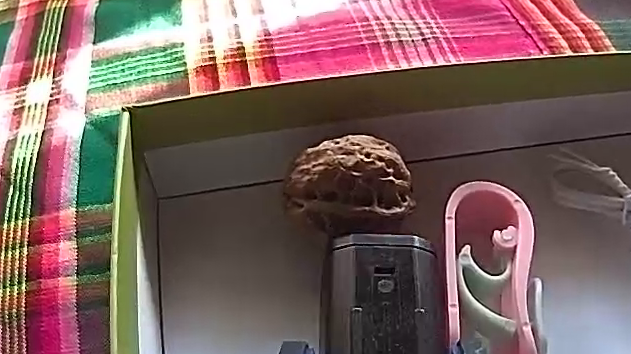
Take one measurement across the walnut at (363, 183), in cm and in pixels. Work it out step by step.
Physical span ~ 3.0 cm
Edges: (283, 190), (411, 180)
Span in the image = sqrt((411 - 283)**2 + (190 - 180)**2) = 128 px
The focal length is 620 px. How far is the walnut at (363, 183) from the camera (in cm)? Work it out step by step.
Distance = focal length * physical span / span in the image = 620 * 3.0 / 128 = 14.5 cm
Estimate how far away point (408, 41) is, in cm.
21.5
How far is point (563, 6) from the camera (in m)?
0.243
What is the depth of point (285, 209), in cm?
14.3
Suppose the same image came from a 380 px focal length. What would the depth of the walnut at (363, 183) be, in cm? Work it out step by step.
Distance = focal length * physical span / span in the image = 380 * 3.0 / 128 = 8.9 cm
